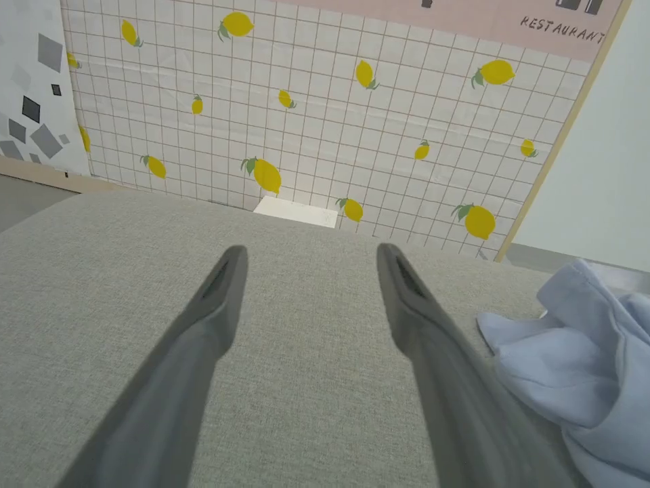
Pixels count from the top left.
What distance is the lemon-patterned panel at column 308, row 102 from the camera at?
[A] 79.7 cm
[B] 174.6 cm
[C] 16.6 cm
[D] 36.4 cm
Answer: A
Depth to the garment at column 612, row 366, please.
[A] 21.6 cm
[B] 54.4 cm
[C] 86.2 cm
[D] 34.3 cm
Answer: A
point column 396, row 373 or point column 546, row 252 nearer to camera
[A] point column 396, row 373
[B] point column 546, row 252
Answer: A
Any idea how far the garment at column 612, row 366 is from point column 381, row 49?
[A] 72.2 cm
[B] 34.6 cm
Answer: A
